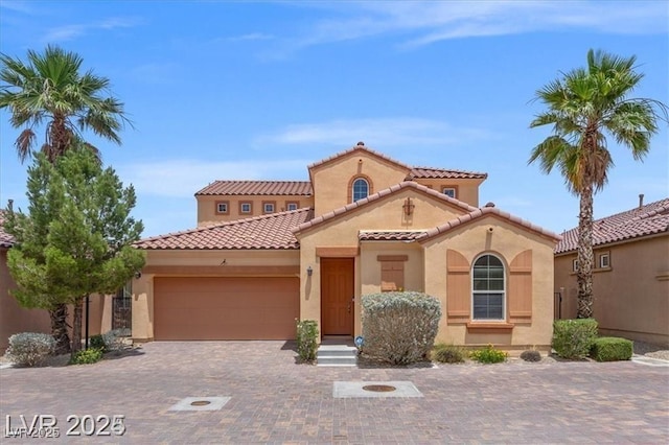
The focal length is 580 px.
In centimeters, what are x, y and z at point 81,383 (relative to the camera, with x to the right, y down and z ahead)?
(-574, 366, 1309)

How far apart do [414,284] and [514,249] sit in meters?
3.01

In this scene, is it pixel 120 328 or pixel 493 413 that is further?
pixel 120 328

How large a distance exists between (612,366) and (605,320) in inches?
274

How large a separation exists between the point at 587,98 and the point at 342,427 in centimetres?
1231

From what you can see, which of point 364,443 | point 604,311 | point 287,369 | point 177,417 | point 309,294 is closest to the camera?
point 364,443

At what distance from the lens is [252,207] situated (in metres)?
38.2

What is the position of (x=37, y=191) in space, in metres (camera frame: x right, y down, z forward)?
(-8.41, -0.87, 16.34)

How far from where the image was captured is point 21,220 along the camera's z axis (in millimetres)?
16266

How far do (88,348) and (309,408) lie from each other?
31.6ft

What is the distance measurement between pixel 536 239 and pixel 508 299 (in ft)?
6.20

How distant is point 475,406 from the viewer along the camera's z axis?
10.5m

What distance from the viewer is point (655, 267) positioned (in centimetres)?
1828

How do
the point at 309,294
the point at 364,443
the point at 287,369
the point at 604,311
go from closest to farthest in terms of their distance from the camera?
the point at 364,443 < the point at 287,369 < the point at 309,294 < the point at 604,311

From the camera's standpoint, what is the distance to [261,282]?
20172 mm

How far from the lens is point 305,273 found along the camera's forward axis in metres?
18.0

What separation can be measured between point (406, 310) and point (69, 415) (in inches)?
329

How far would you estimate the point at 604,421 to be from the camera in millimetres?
9461

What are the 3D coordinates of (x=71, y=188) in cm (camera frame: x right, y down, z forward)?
(-750, -97, 1648)

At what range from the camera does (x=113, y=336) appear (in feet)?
60.3

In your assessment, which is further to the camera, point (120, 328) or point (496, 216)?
point (120, 328)

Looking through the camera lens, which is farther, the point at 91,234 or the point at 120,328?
the point at 120,328

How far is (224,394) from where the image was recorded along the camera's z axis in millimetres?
11773
